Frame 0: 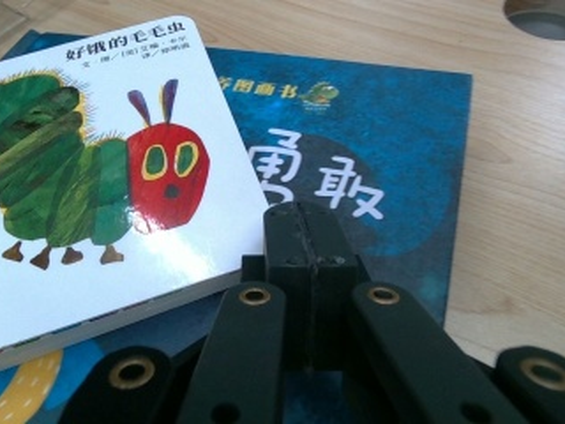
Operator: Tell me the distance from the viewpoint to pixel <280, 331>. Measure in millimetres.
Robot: 59
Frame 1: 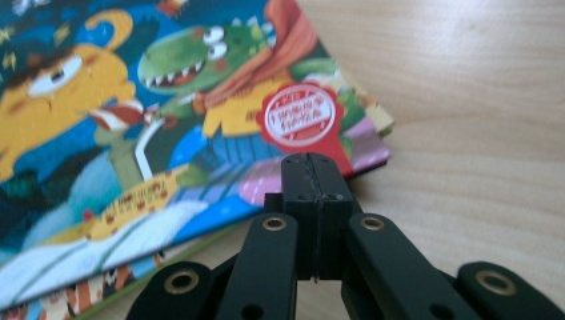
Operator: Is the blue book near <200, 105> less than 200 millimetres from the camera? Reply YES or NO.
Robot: YES
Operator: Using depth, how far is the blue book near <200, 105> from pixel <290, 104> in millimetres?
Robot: 44
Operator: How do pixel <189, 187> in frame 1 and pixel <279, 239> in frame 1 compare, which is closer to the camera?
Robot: pixel <279, 239> in frame 1
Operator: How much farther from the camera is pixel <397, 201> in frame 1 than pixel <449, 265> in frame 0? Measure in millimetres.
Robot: 22
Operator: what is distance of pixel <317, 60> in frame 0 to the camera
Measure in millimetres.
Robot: 158
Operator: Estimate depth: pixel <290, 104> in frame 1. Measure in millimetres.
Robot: 131
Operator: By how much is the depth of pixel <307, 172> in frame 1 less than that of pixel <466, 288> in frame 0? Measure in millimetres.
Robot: 48
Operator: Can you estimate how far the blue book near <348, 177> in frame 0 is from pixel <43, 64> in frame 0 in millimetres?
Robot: 134
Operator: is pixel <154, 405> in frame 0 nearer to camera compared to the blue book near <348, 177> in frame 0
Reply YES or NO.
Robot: YES
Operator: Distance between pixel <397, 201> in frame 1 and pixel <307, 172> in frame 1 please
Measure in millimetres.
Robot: 64
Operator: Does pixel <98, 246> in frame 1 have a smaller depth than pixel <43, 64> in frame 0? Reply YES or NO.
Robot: YES
